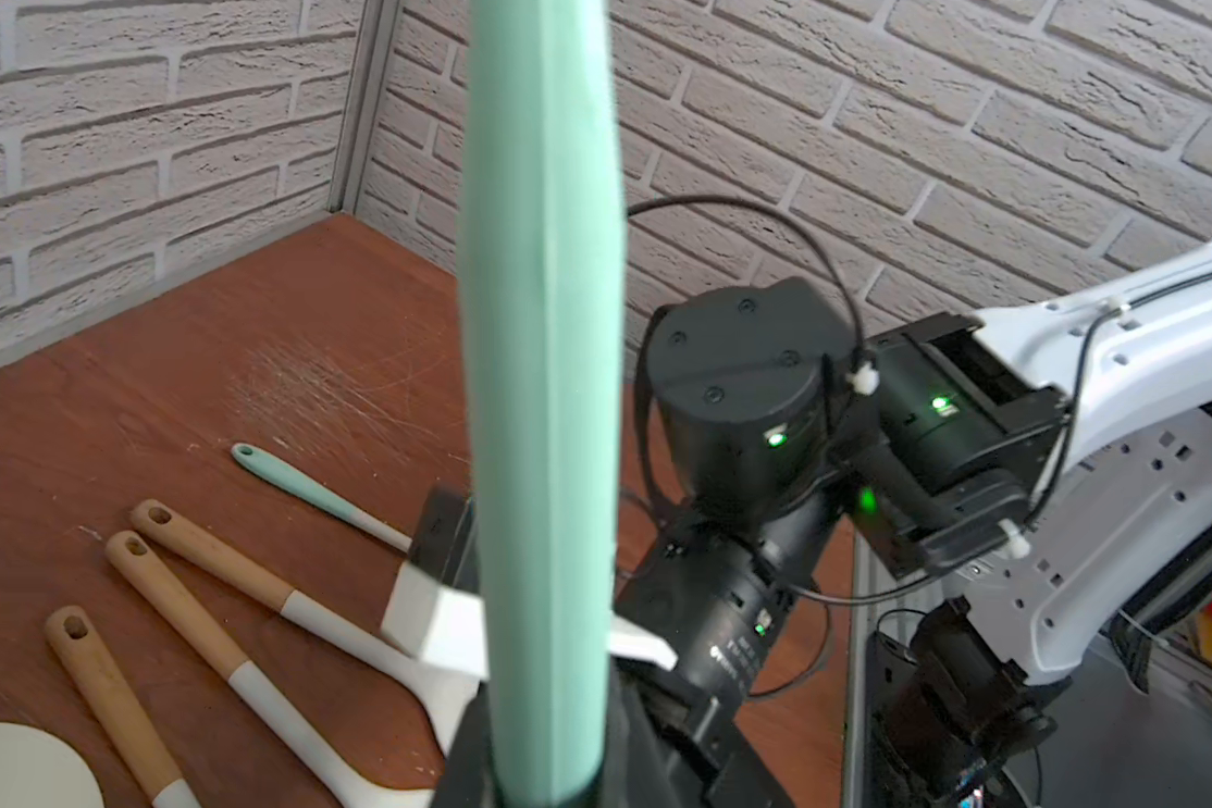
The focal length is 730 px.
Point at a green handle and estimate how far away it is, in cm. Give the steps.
Position in the image: (556, 426)
Endpoints: (467, 398), (620, 400)
Apparent size = sqrt((620 - 467)**2 + (400 - 398)**2) = 153 px
Real size ~ 1.1 cm
Distance = focal length * real size / apparent size = 730 * 1.1 / 153 = 5.2 cm
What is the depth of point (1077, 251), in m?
0.672
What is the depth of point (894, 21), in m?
0.663
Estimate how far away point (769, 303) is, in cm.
26.5
